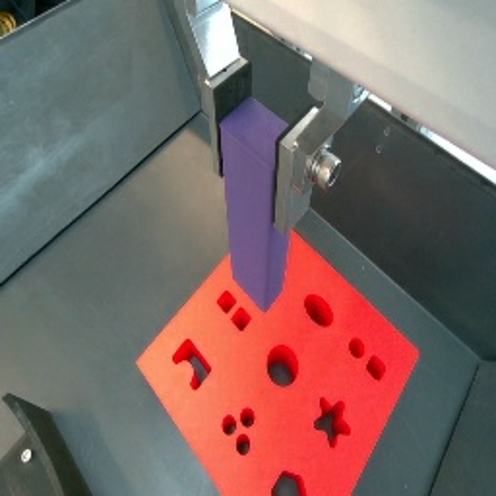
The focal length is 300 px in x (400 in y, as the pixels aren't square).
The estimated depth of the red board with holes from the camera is 32.5cm.
